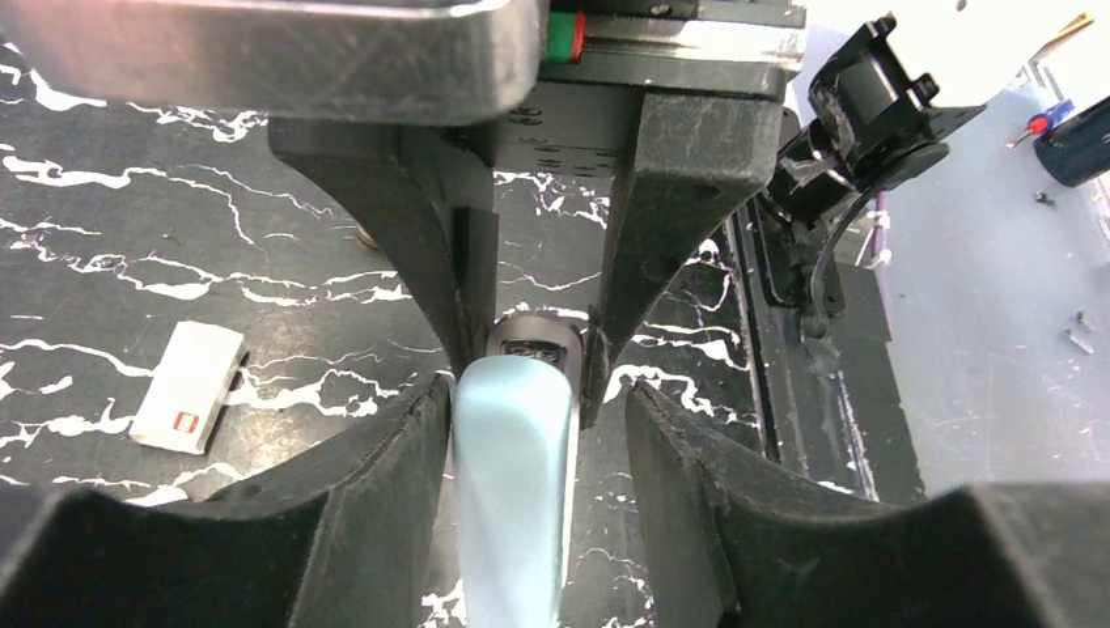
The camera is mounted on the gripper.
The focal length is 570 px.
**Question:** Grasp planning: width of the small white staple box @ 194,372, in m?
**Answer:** ~0.030 metres

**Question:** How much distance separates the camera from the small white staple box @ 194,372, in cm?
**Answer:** ~24.9 centimetres

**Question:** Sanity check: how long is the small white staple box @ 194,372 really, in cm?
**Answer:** ~5.7 centimetres

